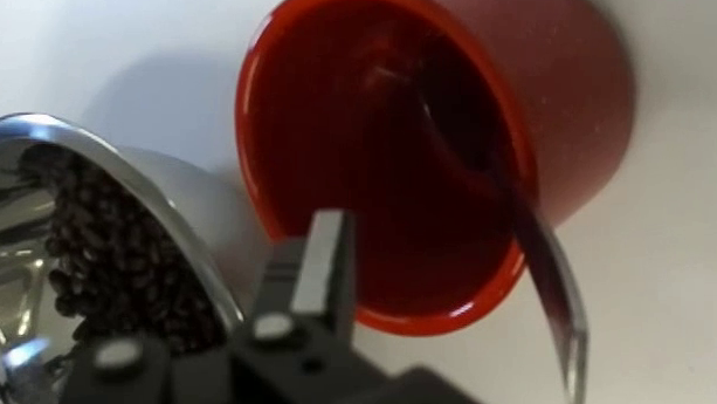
[request] Where along the depth axis is the red cup at (378,152), counting from the camera?
[reply] about 27.2 centimeters
[request] Where along the depth axis is the surface at (213,324), counting from the camera?
[reply] about 38.7 centimeters
[request] Where along the depth axis is the surface at (622,209), counting from the camera?
[reply] about 26.6 centimeters
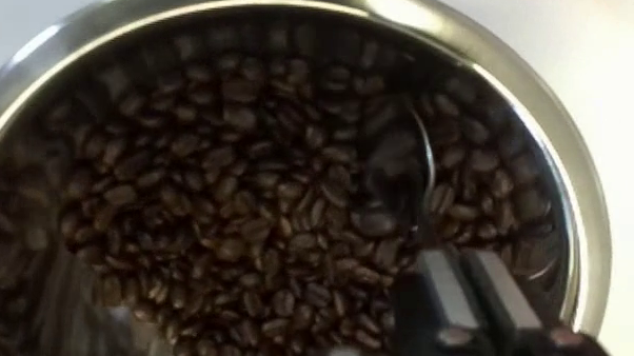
[request] Where along the depth axis is the surface at (600,55), counting from the camera?
[reply] about 28.9 centimeters
[request] Where along the depth axis is the surface at (565,333), counting from the camera?
[reply] about 13.0 centimeters
[request] Where along the depth axis is the surface at (630,84), counting from the camera?
[reply] about 29.5 centimeters
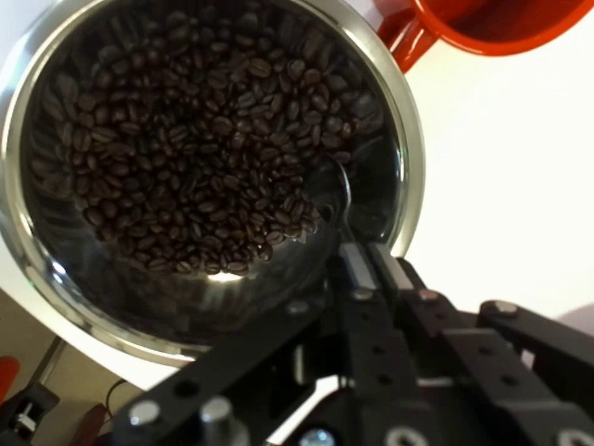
[request] Where along the depth axis is the surface at (523,61), counting from the camera?
[reply] about 28.5 centimeters
[request] Where along the depth axis is the surface at (367,342), counting from the camera?
[reply] about 10.0 centimeters
[request] Where along the depth axis is the surface at (20,300), counting from the camera?
[reply] about 31.4 centimeters
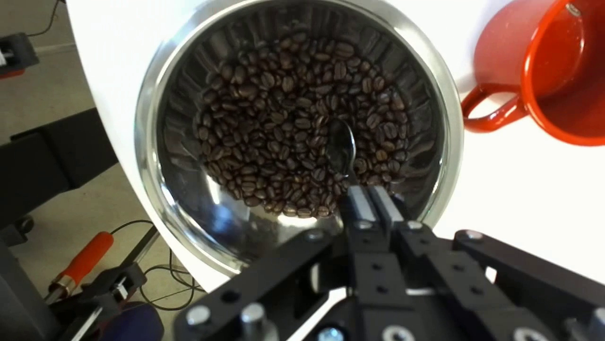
[request] Where along the depth axis is the surface at (119,28), counting from the camera?
[reply] about 27.1 centimeters
[request] Where along the depth axis is the surface at (362,254), counting from the camera?
[reply] about 10.4 centimeters
[request] Where along the depth axis is the surface at (275,256), counting from the camera?
[reply] about 10.8 centimeters
